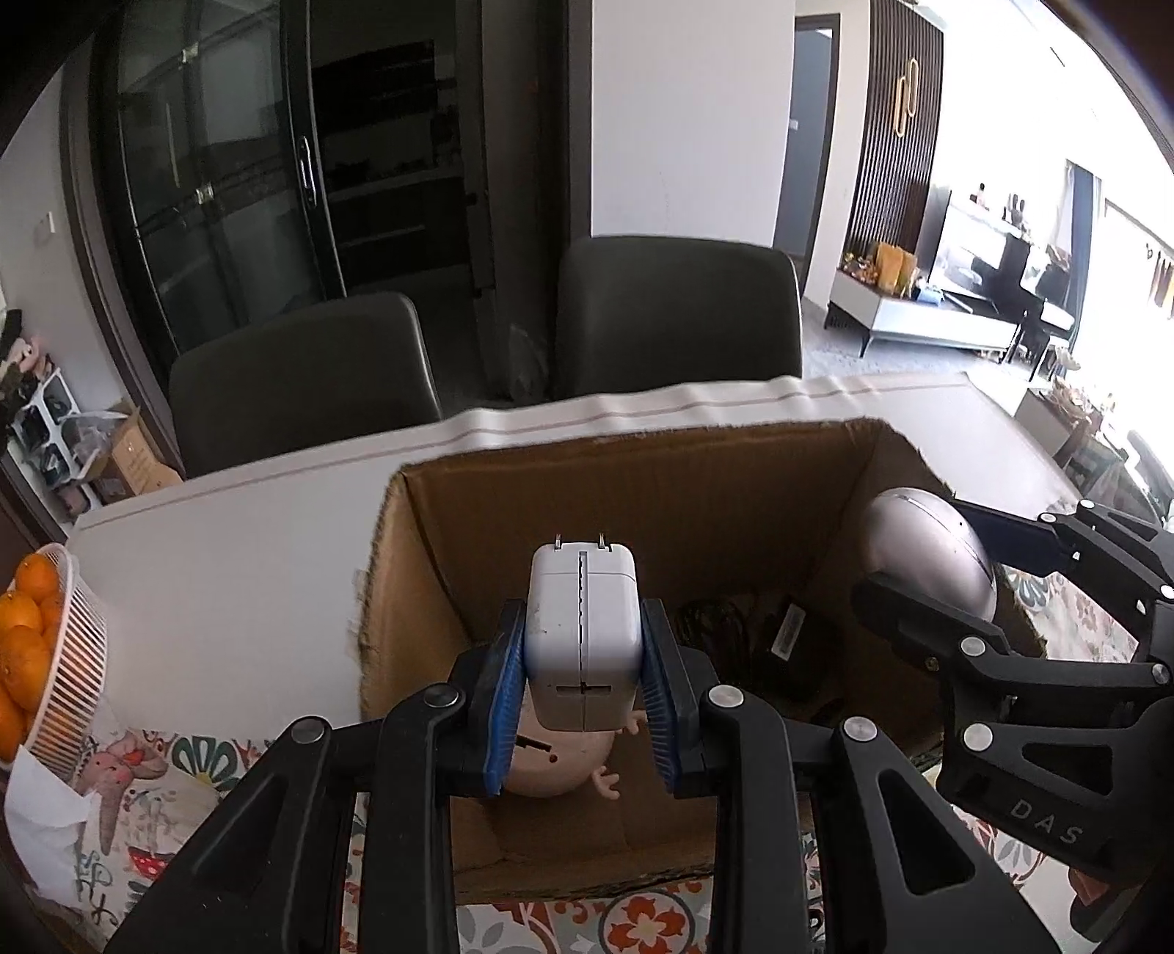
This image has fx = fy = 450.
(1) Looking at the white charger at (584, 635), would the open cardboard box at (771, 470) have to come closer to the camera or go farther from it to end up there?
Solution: closer
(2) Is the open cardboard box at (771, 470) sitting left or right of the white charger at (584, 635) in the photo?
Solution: right
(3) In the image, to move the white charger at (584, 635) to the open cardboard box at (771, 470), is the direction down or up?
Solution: up
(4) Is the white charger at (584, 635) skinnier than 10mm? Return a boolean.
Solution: false
